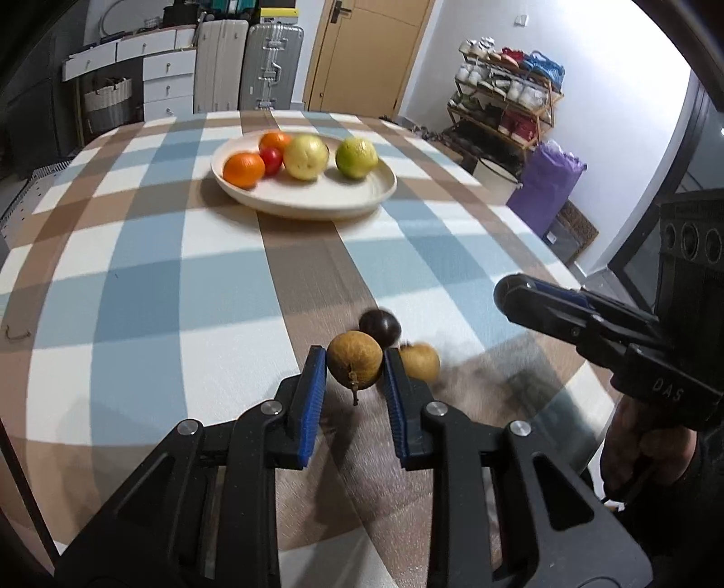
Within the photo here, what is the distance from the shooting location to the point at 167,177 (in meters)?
0.244

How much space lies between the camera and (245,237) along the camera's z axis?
207 millimetres

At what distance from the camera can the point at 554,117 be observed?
1.081 metres

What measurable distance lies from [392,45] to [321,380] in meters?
2.716

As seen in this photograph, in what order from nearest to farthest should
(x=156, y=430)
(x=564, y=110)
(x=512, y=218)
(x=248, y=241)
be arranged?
(x=156, y=430) < (x=248, y=241) < (x=512, y=218) < (x=564, y=110)

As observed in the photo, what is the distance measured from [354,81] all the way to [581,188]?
6.490ft

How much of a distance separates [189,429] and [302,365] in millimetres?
87

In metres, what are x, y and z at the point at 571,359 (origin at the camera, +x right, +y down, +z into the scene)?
(0.210, 0.074, 0.202)

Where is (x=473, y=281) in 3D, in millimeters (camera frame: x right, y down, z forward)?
(110, -1, 240)

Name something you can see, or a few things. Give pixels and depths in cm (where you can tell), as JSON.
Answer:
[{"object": "brown round fruit", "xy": [354, 364], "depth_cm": 11.4}, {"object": "dark plum", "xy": [380, 327], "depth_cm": 15.6}, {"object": "shoe rack", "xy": [507, 86], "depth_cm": 108.6}, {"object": "cream oval plate", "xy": [317, 204]}]

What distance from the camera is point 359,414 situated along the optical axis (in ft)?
0.451

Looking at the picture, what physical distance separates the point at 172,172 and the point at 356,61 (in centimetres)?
236.6

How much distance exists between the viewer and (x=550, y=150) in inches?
40.05

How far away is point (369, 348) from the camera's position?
11.8 cm

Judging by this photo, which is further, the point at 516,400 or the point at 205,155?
the point at 205,155

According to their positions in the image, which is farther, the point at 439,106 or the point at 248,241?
the point at 439,106

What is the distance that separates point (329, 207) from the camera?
0.694 feet

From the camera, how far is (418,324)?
0.190 m
